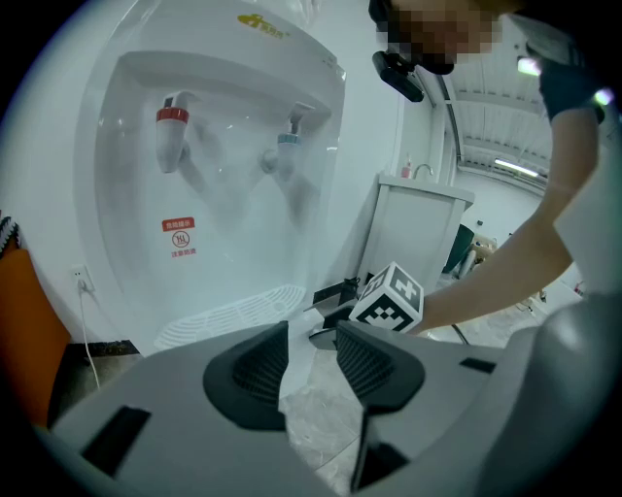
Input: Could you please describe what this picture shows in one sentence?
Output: A fisheye view from a gripper with dark ridged fingers shows a white machine with a red-ringed tap and a blue-ringed tap, while a person's arm reaches in from the right beside a cube with black-and-white markers.
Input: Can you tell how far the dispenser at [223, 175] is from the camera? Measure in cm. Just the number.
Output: 13.8
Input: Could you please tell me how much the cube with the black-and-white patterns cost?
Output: I'm sorry, but I can't tell its price from the photo.
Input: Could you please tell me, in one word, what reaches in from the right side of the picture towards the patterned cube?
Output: Arm
